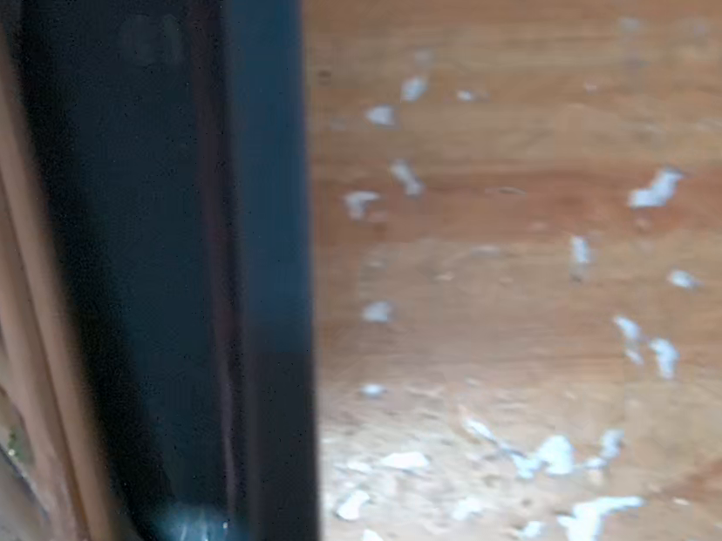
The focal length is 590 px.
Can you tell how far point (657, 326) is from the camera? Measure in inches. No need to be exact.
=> 5 inches
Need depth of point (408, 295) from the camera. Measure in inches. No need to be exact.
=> 5 inches
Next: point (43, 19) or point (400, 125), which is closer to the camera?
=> point (43, 19)
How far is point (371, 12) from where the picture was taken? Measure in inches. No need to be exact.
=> 5 inches
